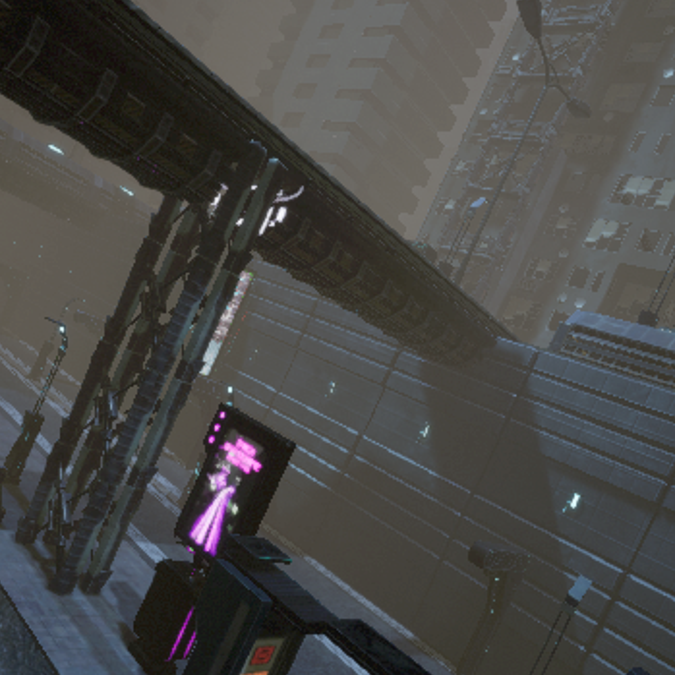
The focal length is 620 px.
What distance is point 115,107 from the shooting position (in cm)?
1270

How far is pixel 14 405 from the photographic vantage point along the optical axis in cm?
3015

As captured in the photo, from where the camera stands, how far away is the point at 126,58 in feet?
40.3

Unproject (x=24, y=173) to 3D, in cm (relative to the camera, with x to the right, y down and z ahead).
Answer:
(-2141, -1090, 4395)

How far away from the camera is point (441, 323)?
72.8 feet

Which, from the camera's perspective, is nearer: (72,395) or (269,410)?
(269,410)

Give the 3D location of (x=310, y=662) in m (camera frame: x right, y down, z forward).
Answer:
(-0.77, 9.39, 16.79)

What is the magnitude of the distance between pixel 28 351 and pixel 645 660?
44528 mm

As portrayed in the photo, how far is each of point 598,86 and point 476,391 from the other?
90.5 ft

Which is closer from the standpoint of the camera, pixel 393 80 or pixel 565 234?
pixel 565 234

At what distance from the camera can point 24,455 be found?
66.4ft

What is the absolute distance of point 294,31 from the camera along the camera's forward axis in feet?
220

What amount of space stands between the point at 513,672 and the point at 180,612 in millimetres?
13252

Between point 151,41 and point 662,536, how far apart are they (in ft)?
63.8

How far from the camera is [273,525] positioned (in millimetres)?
28800

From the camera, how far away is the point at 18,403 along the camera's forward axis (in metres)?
30.8

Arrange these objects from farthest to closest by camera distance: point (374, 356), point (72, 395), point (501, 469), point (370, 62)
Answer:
point (370, 62) → point (72, 395) → point (374, 356) → point (501, 469)

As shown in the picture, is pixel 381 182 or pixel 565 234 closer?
pixel 565 234

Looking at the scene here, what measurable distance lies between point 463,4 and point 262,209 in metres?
55.0

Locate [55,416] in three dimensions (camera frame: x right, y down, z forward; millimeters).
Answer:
(-14429, 4213, 31341)

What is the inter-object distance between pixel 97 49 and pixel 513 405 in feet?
58.8

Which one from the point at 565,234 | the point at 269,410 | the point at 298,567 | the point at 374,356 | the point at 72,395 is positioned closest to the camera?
the point at 298,567

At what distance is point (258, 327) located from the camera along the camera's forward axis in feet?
111
